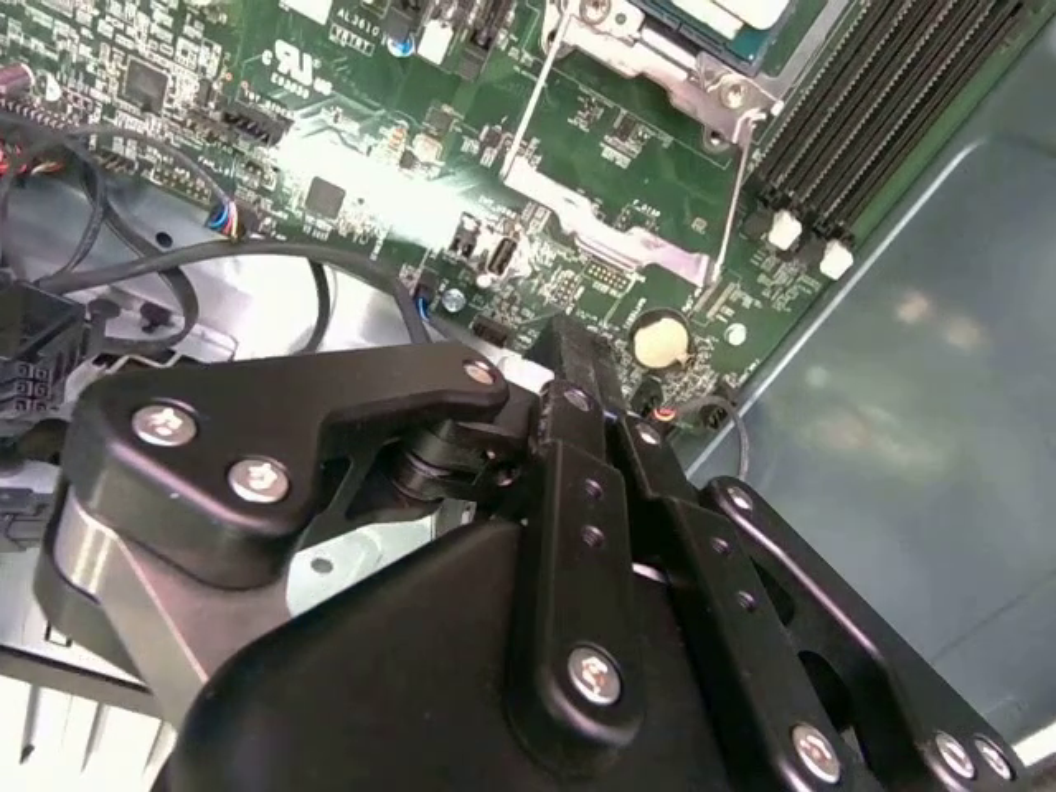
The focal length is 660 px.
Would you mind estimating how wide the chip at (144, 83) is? approx. 1.2 centimeters
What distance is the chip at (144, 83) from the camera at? approx. 19.3 centimeters
